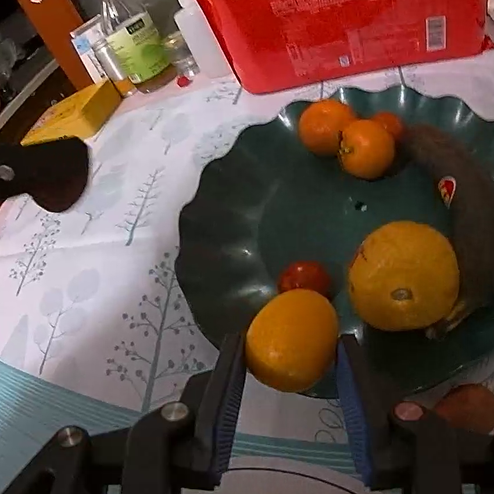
Can I get the width of the yellow-orange citrus located at (292, 340)?
Answer: Looks like 1.1in.
Figure out whether the large yellow citrus located at (403, 276) or the small red fruit is nearer the camera.
Answer: That's the large yellow citrus.
Can you measure the dark green scalloped plate located at (231, 224) to the dark overripe banana located at (475, 200)?
Answer: approx 6.3in
